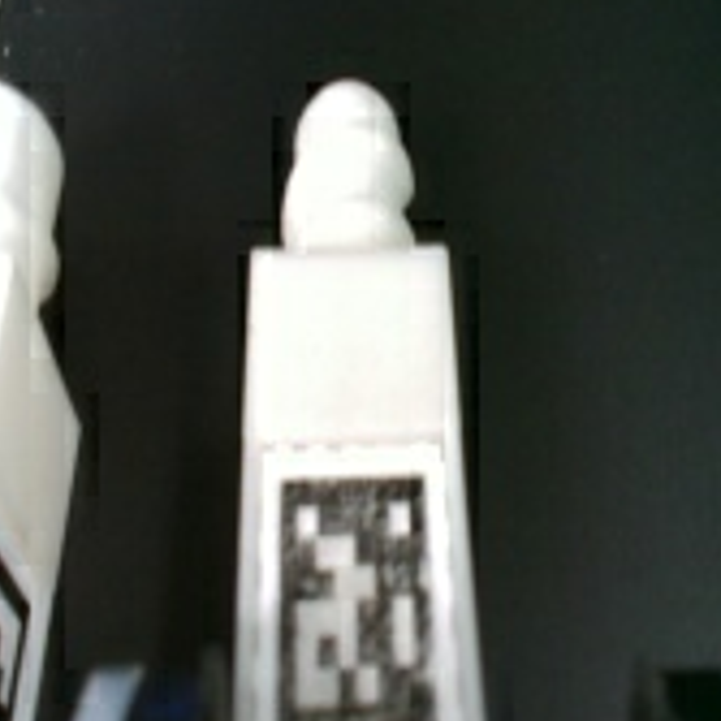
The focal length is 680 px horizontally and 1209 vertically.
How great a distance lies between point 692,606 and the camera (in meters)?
0.118

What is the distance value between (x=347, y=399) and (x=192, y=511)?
0.040 metres

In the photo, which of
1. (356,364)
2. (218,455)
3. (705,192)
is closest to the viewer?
(356,364)

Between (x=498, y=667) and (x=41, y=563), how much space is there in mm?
75

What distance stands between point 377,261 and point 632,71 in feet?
0.289

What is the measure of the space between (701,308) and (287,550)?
0.095 metres

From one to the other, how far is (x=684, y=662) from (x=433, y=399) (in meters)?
0.056

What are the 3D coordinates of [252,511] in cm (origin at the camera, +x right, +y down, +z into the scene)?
(-1.4, 1.1, 9.0)

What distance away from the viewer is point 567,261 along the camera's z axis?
0.140 meters

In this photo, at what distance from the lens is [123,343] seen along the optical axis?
0.131 m

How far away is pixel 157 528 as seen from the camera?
0.394ft

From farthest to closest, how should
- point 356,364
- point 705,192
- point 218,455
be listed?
point 705,192 > point 218,455 > point 356,364

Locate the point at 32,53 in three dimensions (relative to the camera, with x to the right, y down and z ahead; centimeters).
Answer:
(-7.2, -3.8, 15.3)

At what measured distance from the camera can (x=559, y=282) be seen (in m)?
0.138

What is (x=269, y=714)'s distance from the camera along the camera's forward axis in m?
0.083

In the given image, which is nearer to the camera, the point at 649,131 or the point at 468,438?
the point at 468,438

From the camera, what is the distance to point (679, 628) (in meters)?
0.117

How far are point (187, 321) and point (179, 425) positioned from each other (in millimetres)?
13

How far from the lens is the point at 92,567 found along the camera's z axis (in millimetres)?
118

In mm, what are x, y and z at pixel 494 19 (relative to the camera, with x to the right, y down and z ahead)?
(32, -46, 161)

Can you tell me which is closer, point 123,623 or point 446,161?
point 123,623

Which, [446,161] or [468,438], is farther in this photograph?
[446,161]

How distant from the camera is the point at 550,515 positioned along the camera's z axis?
0.403 ft
